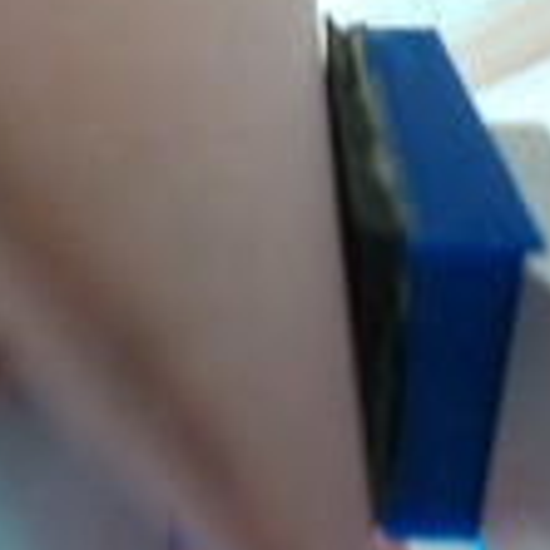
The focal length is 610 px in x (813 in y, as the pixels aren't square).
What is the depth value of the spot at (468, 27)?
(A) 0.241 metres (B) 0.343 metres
B
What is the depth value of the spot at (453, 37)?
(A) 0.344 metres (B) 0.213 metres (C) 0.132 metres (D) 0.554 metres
A
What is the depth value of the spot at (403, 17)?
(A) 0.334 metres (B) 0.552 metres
A
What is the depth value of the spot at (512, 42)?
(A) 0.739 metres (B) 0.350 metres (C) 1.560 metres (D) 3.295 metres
B
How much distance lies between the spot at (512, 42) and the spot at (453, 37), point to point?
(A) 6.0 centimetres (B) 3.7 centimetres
B
